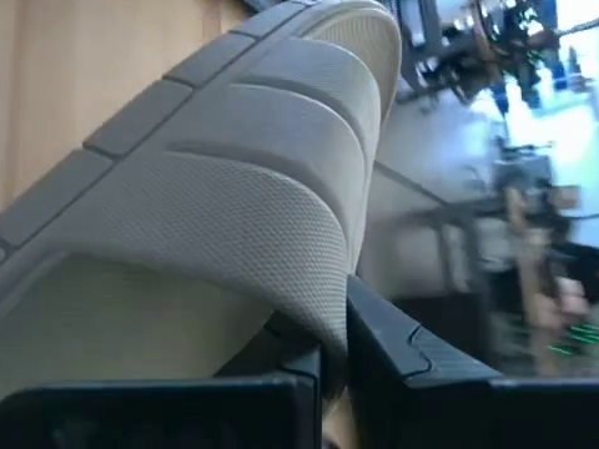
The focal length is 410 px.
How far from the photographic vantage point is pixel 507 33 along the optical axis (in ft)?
9.379

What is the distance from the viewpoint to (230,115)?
89 millimetres

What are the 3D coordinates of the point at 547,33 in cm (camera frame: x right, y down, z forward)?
(174.4, -134.9, 284.4)

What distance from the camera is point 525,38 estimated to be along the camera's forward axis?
2820mm

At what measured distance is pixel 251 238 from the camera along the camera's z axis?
7.4cm

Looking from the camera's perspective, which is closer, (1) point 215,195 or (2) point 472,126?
(1) point 215,195

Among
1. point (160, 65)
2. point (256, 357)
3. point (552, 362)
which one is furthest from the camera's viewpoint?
point (552, 362)

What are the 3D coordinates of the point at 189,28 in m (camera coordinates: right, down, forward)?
(-0.097, -0.173, 0.358)

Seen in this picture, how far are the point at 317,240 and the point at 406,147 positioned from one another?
3365mm

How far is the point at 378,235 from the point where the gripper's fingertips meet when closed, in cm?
259.0

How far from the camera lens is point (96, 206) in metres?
0.077

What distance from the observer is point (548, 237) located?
3.024m

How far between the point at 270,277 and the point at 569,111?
406.1 centimetres

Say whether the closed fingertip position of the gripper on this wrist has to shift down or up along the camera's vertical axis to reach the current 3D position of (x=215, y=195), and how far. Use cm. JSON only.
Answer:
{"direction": "up", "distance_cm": 2.4}

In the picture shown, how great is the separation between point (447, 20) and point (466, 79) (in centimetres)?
49.2

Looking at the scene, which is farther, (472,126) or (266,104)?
(472,126)

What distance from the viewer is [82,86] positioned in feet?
0.862

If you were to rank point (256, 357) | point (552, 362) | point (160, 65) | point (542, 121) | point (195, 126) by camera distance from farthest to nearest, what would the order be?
point (542, 121), point (552, 362), point (160, 65), point (195, 126), point (256, 357)

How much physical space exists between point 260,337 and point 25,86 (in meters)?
0.241

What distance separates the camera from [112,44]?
11.38 inches

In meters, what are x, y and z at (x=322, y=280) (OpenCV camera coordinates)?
(0.004, 0.010, 0.076)

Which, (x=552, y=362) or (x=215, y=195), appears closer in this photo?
(x=215, y=195)

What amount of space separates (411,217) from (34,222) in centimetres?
323.9

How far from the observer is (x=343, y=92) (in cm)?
10.1

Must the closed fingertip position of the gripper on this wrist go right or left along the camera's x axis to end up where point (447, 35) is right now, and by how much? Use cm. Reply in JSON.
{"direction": "right", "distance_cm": 103.2}

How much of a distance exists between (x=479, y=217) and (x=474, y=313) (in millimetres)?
1010

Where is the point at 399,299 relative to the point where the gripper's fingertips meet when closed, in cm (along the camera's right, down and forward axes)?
(64.8, 47.7, 256.8)
